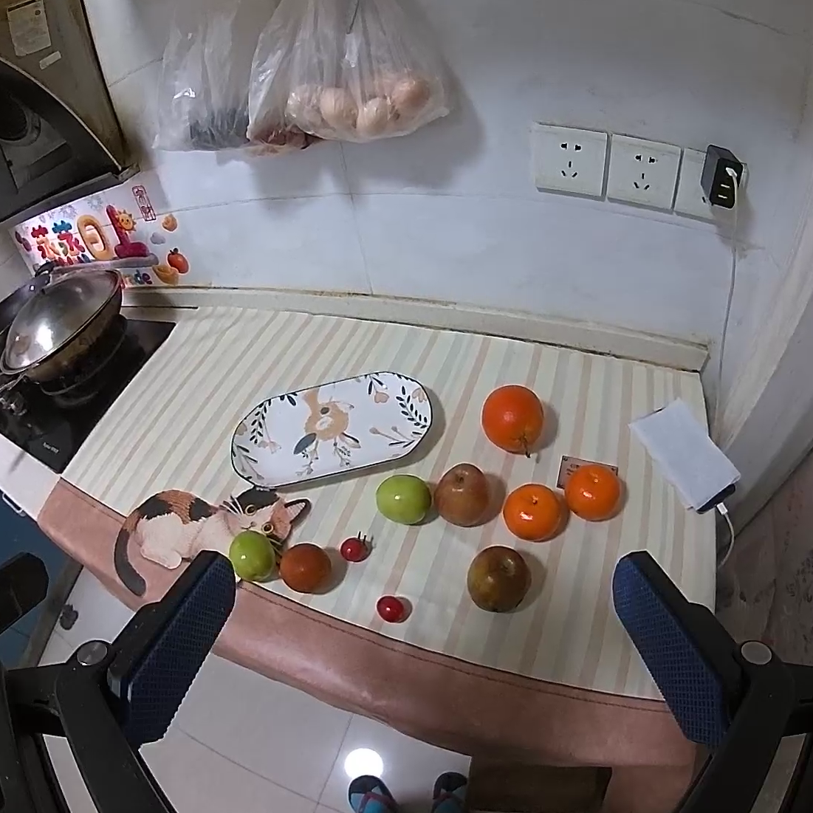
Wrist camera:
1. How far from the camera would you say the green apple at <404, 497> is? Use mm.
I'd say 489 millimeters.
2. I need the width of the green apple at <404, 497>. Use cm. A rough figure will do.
About 6 centimeters across.
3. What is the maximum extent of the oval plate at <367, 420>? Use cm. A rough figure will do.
28 centimeters end to end.
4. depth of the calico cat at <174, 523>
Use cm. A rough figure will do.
Roughly 54 centimeters from the viewpoint.
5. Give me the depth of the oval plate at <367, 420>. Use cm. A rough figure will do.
The camera is 61 centimeters from the oval plate at <367, 420>.
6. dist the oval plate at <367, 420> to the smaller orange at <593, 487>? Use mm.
About 307 millimeters apart.
